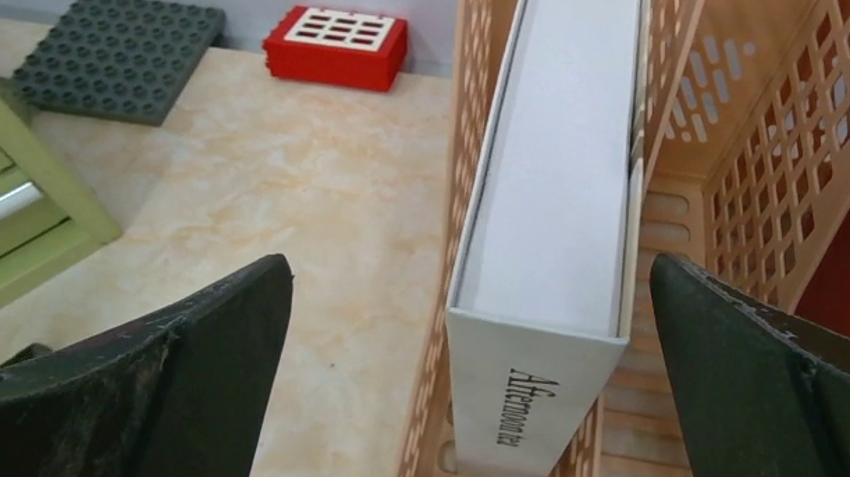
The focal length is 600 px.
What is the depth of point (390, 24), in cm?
48.4
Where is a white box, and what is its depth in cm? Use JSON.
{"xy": [541, 281], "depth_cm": 15.0}
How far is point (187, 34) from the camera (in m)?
0.498
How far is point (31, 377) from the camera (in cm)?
7.5
